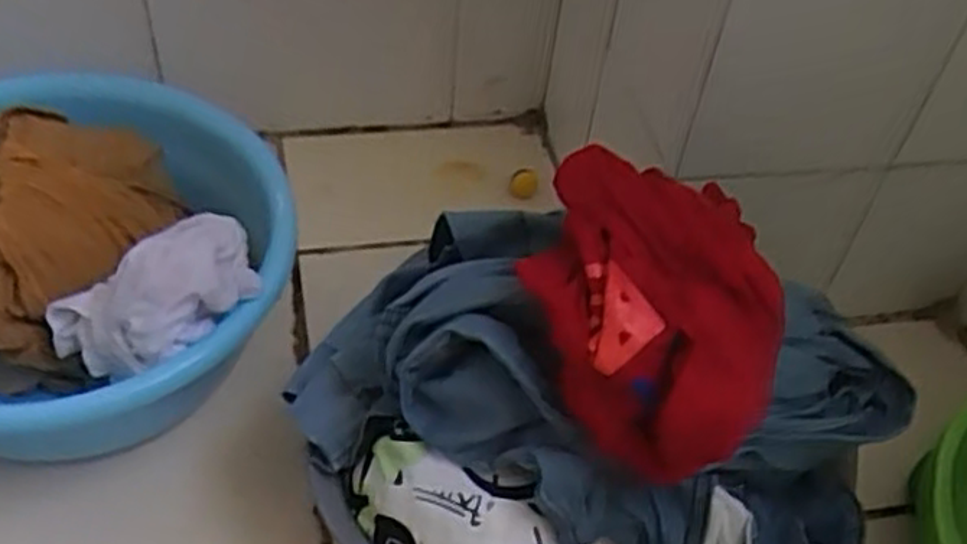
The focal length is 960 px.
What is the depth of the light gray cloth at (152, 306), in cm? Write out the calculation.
Opposite edges: (62, 357), (245, 229)
Actual size ≈ 13.9 cm
Size in the image = √((245 − 62)² + (357 − 229)²) = 223 px
Distance = focal length × actual size ÷ size in the image = 960 × 13.9 ÷ 223 = 59.8 cm
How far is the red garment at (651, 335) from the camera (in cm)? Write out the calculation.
Opposite edges: (649, 168), (651, 481)
Actual size ≈ 14.3 cm
Size in the image = √((651 − 649)² + (481 − 168)²) = 313 px
Distance = focal length × actual size ÷ size in the image = 960 × 14.3 ÷ 313 = 43.9 cm
